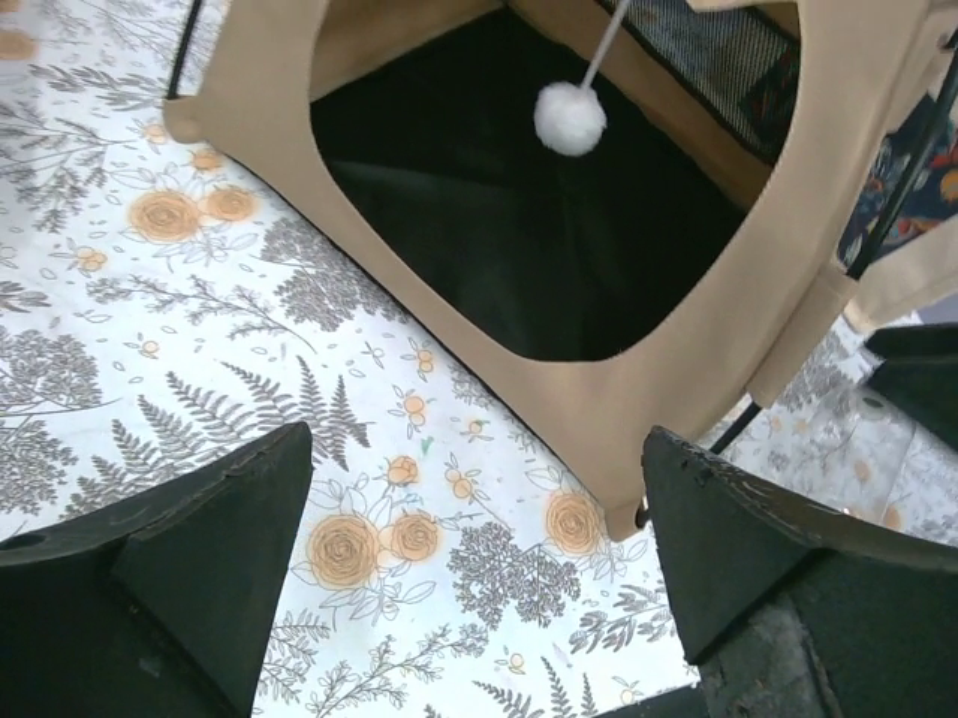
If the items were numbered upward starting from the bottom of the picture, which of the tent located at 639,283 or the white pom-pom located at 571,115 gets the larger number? The white pom-pom
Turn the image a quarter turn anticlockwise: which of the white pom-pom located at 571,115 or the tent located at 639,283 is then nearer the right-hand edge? The tent
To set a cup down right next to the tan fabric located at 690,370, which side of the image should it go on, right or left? Right
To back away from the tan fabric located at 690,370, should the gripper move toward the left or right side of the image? Left
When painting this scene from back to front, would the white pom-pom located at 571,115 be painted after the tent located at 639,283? Yes
